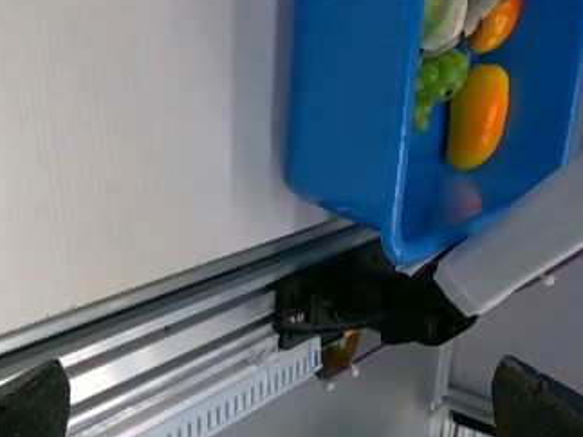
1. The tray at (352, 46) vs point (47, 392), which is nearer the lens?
point (47, 392)
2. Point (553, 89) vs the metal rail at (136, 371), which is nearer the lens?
the metal rail at (136, 371)
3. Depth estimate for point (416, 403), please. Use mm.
approximately 931 mm
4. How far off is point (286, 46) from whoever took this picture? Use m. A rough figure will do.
approximately 0.58 m
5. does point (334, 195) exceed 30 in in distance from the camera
no
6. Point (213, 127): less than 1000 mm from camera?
yes
